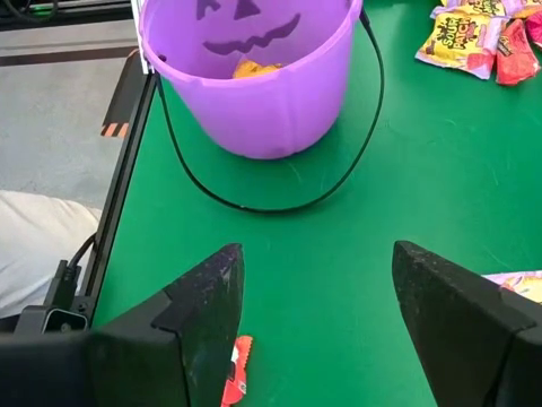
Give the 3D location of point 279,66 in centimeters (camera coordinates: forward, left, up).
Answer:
(40.3, -1.0, 15.2)

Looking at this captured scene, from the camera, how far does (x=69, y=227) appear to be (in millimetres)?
593

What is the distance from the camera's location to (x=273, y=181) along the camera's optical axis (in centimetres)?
35.8

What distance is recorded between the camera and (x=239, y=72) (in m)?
0.405

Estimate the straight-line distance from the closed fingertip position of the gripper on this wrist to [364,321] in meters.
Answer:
0.204

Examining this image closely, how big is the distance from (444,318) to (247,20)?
14.62 inches

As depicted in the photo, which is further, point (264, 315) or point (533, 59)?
point (533, 59)

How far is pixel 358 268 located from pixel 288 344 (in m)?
0.085

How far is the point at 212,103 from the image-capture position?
27.0cm

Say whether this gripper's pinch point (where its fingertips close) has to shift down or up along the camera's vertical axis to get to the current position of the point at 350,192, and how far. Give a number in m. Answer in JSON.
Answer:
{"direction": "up", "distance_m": 0.028}

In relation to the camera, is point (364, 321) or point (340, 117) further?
point (340, 117)

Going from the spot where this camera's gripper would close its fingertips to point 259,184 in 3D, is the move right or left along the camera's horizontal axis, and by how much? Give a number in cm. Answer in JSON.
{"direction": "left", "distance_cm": 2.5}

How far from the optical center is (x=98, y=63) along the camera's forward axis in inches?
69.76

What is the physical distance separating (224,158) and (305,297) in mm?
165

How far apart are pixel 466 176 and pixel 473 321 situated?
0.985 ft

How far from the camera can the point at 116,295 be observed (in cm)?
33.3

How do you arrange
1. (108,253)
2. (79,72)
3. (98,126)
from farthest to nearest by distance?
(79,72), (98,126), (108,253)

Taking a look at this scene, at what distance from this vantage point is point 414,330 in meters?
0.090

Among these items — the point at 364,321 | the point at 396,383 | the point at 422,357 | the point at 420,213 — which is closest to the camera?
the point at 422,357

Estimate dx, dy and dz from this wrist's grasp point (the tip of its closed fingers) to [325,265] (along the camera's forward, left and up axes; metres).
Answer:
(0.205, -0.034, -0.035)

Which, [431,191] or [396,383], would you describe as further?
[431,191]

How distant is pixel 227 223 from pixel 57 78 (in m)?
1.843

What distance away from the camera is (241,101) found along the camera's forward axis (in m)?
0.259

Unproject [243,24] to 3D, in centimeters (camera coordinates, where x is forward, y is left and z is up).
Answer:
(37.7, 2.9, 18.6)

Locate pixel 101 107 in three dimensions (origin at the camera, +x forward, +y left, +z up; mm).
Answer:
(1627, 752, 423)

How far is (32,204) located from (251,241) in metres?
0.458

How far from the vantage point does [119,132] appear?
1542mm
